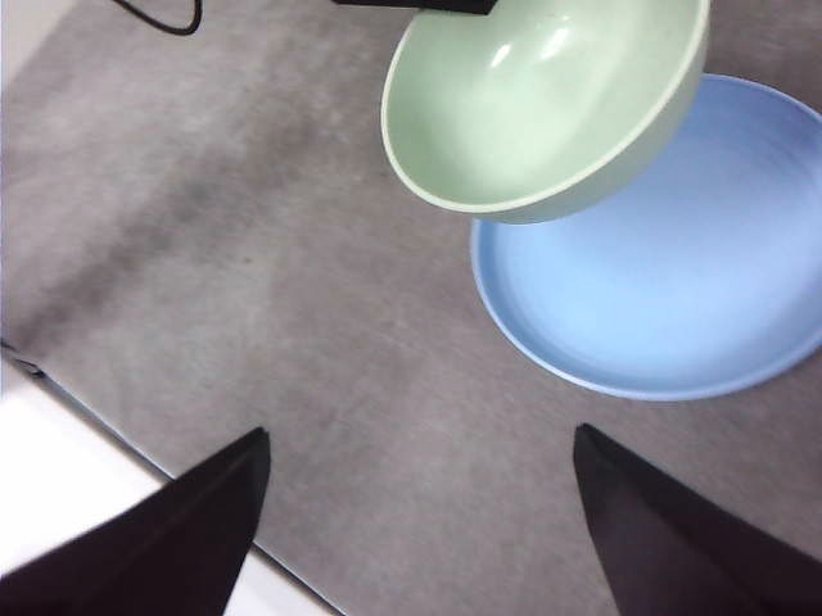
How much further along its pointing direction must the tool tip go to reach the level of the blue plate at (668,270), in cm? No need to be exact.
Approximately 21 centimetres.
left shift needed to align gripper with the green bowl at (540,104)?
Nope.
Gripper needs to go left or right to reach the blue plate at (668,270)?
Right.
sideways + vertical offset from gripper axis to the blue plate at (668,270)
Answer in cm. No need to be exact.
Right: 14 centimetres / down: 3 centimetres.
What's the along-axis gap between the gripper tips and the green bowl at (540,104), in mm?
Approximately 194 millimetres.
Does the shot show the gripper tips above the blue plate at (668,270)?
Nope.
